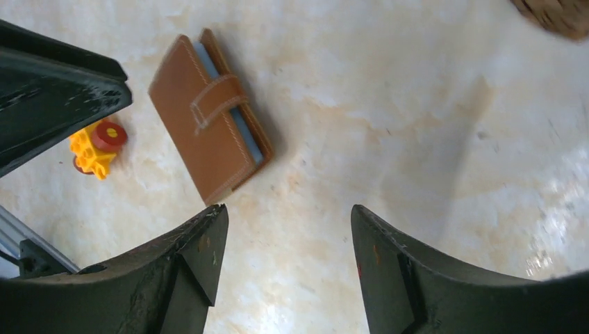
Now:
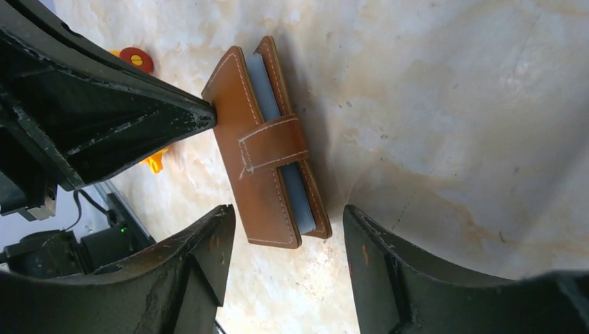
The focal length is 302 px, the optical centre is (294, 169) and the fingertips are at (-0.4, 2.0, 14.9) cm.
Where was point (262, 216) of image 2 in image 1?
[216, 170]
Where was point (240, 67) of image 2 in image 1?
[189, 48]
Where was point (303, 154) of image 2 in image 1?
[244, 98]
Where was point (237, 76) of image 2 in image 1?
[186, 57]
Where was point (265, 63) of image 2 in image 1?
[206, 48]
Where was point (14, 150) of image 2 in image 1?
out of view
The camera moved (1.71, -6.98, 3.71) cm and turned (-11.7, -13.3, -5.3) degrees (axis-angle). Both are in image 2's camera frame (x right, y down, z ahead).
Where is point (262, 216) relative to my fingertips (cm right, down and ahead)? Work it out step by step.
Match in image 1: (216, 170)
Lens distortion: small
Without the rotation = (216, 170) rotated by (11.7, 13.3, 5.3) degrees = (290, 104)
Disparity in y = 104 − 216 = -112 px
Pixels from centre = 104 − 169 = -65 px
Depth = (focal length × move down − pixels from centre × move ahead) / disparity = (302 × (-6.98) − (-65) × 3.71) / (-112) = (-2107.96 − (-241.15)) / (-112) = -1866.81 / (-112) = 16.7 cm
Right of the camera = (x − centre x) × depth / focal length = (262 − 294) × 16.7 / 302 = -1.8 cm
Down from the camera = (y − centre y) × depth / focal length = (216 − 169) × 16.7 / 302 = 2.6 cm
From the fingertips = (right, down, depth) − fingertips = (-1.8, 2.6, 16.7) − (-0.4, 2.0, 14.9) = (-1.4, 0.6, 1.8) cm
Is that point where the fingertips would close? maybe
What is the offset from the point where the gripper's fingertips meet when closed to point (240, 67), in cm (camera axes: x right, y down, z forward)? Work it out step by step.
Match in image 1: (189, 48)
Lens distortion: small
Without the rotation = (189, 48) rotated by (11.7, 13.3, 5.3) degrees = (271, -30)
Disparity in y = -30 − 67 = -97 px
Pixels from centre = -30 − 169 = -199 px
Depth = (focal length × move down − pixels from centre × move ahead) / disparity = (302 × (-6.98) − (-199) × 3.71) / (-97) = (-2107.96 − (-738.29)) / (-97) = -1369.67 / (-97) = 14.1 cm
Right of the camera = (x − centre x) × depth / focal length = (240 − 294) × 14.1 / 302 = -2.5 cm
Down from the camera = (y − centre y) × depth / focal length = (67 − 169) × 14.1 / 302 = -4.8 cm
From the fingertips = (right, down, depth) − fingertips = (-2.5, -4.8, 14.1) − (-0.4, 2.0, 14.9) = (-2.1, -6.8, -0.8) cm
Is that point where the fingertips would close? no
